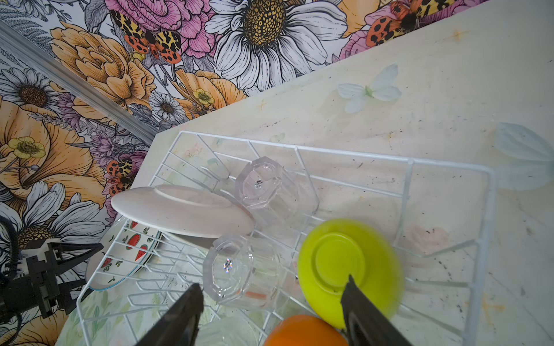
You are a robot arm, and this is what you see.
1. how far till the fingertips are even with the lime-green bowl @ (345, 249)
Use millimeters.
The lime-green bowl @ (345, 249): 76 millimeters.
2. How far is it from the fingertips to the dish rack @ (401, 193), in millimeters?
236 millimeters from the fingertips.
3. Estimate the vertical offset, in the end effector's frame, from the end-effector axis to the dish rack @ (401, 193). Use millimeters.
The TCP, moving up or down in the gripper's own frame to center on the dish rack @ (401, 193), needs to go 38 millimeters down.
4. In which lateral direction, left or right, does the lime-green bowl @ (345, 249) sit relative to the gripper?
The lime-green bowl @ (345, 249)? right.
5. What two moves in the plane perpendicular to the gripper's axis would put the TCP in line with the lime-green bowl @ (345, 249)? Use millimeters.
The gripper should go 72 millimeters right and 48 millimeters down.
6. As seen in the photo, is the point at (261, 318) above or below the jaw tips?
In the photo, the point at (261, 318) is below the jaw tips.
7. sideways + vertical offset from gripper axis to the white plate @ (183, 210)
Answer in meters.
To center the white plate @ (183, 210) on the tool axis, the gripper moves 0.103 meters left and 0.045 meters down.
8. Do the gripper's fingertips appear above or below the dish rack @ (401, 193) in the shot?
The gripper's fingertips appear below the dish rack @ (401, 193) in the shot.
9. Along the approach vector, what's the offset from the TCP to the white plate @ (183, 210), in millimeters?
134 millimeters along the approach axis.
